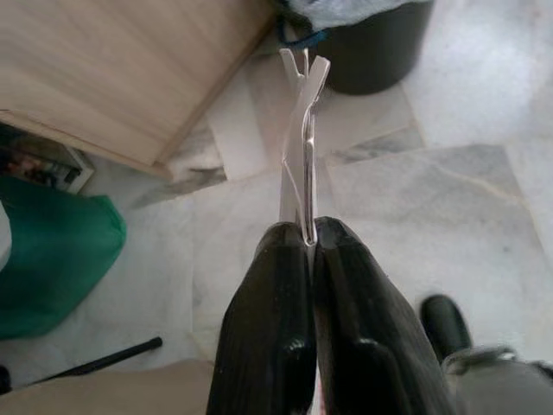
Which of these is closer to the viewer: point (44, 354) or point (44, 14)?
Point (44, 14).
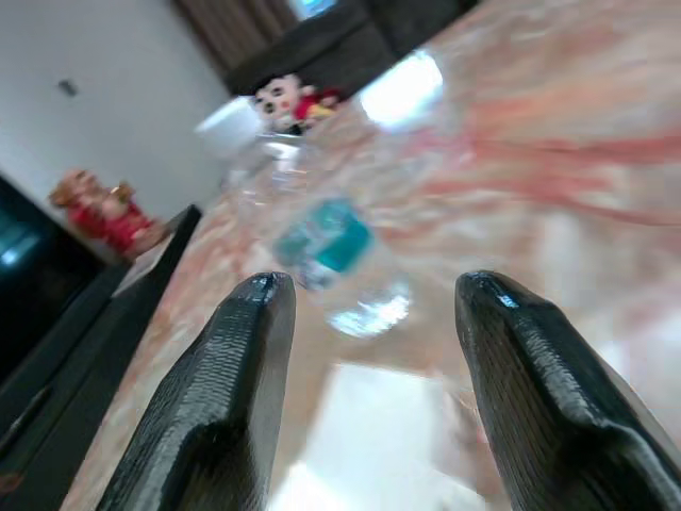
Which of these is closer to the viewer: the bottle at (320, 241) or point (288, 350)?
Point (288, 350).
